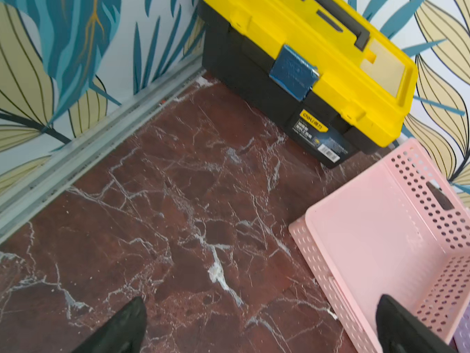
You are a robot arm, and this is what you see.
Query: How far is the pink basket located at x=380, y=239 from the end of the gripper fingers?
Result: From the end effector fingertips to the pink basket located at x=380, y=239 it is 17.3 in.
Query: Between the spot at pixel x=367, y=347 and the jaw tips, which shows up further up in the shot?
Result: The jaw tips are further up in the shot.
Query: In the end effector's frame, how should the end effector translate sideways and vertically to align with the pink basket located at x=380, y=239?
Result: Aligning the claw with the pink basket located at x=380, y=239 in the gripper's own frame takes 9.3 in to the right and 9.0 in down.
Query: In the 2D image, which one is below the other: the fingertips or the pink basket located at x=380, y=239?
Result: The fingertips appear below the pink basket located at x=380, y=239 in the 2D image.
